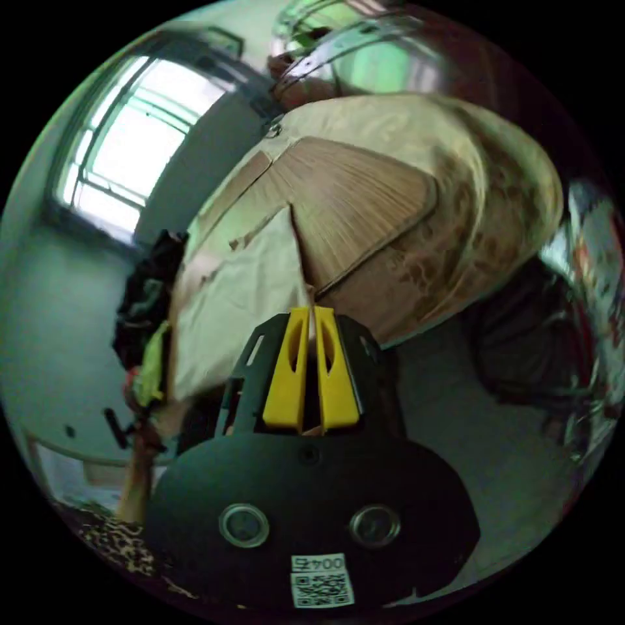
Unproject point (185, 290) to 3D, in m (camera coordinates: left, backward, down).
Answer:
(0.613, -0.734, -0.128)

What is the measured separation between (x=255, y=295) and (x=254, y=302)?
0.015 metres

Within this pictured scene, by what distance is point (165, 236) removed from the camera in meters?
1.105

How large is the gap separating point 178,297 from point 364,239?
0.959 m

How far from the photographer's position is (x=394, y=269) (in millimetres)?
212

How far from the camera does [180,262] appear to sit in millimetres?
1096

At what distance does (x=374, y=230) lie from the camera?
0.748 ft

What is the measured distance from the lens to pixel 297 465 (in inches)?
1.64

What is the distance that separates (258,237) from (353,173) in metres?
0.258

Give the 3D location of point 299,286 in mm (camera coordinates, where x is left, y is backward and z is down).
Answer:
(20, -250, -43)

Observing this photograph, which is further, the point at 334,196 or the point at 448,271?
the point at 334,196

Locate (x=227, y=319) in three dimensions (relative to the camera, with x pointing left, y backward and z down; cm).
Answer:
(19.0, -37.4, 0.5)

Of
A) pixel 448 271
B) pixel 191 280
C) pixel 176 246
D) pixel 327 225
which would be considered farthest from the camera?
pixel 176 246

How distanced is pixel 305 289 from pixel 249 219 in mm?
438

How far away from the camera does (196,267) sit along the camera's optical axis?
2.383ft

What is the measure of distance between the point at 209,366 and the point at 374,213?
44.0 centimetres

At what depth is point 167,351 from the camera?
0.662 metres

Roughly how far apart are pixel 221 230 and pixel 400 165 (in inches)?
28.23

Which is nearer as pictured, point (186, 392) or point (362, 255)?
point (362, 255)

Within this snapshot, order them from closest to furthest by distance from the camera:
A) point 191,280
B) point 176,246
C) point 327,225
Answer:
point 327,225
point 191,280
point 176,246

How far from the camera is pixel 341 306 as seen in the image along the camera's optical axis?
25.6 cm

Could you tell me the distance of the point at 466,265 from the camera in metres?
0.182

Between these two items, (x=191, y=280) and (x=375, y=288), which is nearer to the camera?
(x=375, y=288)
